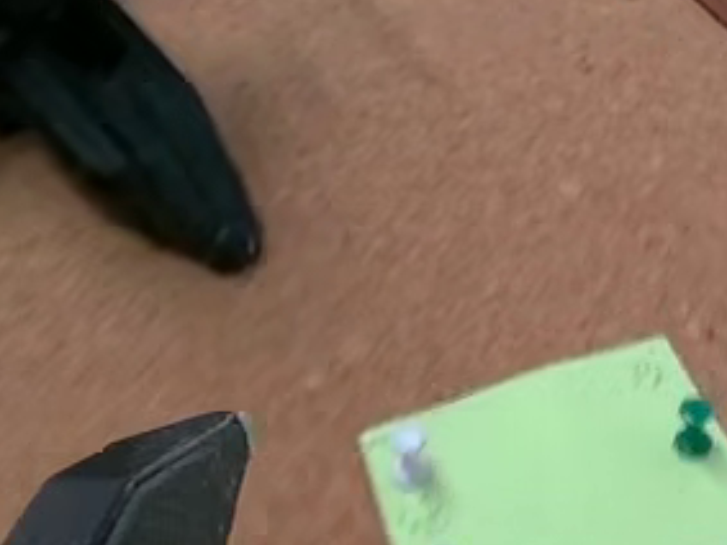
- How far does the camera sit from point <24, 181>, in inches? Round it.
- 11 inches.
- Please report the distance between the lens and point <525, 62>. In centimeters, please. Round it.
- 30 centimeters.
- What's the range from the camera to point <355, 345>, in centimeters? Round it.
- 22 centimeters.
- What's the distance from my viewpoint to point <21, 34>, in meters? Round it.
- 0.25 meters.
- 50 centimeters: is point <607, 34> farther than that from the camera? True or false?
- False.
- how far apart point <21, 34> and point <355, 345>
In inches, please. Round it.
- 4 inches.
